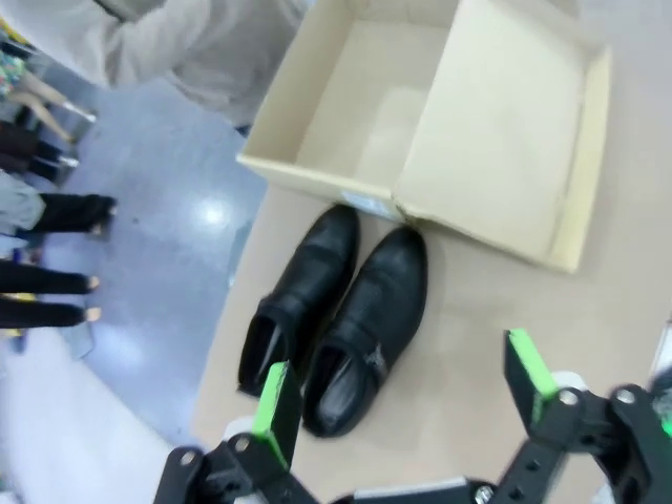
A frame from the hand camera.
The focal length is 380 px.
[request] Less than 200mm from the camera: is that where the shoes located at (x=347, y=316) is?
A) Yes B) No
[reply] B)
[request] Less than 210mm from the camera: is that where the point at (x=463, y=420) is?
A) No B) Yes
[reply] A)
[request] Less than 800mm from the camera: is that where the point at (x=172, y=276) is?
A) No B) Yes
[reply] A)
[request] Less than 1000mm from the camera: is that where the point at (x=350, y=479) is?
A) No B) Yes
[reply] B)
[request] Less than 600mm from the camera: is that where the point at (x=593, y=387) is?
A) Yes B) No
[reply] A)
